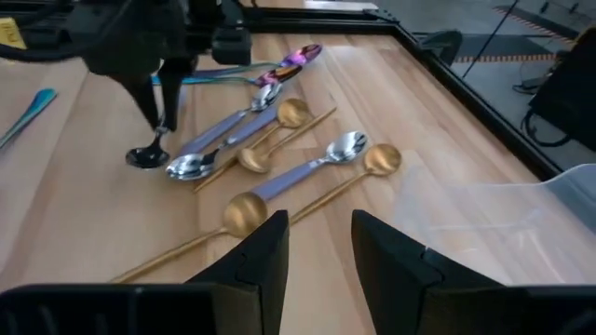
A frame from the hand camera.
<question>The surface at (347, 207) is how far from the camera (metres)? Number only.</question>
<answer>0.291</answer>
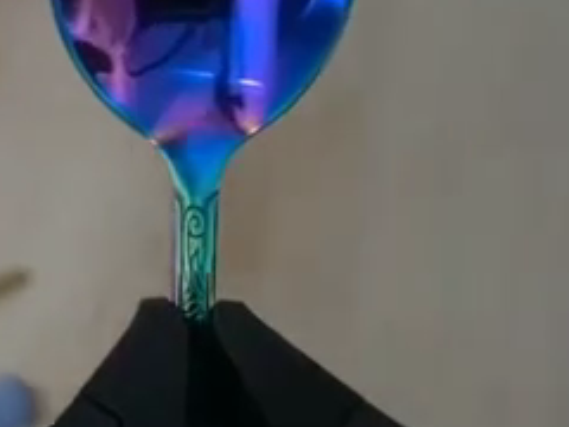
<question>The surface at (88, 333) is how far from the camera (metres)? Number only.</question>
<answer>0.212</answer>
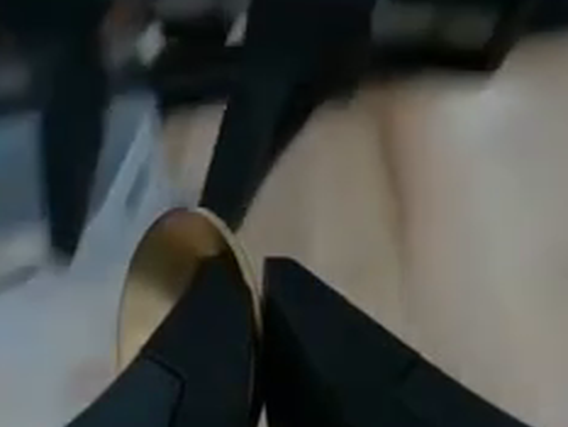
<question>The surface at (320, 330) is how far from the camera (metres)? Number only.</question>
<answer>0.083</answer>
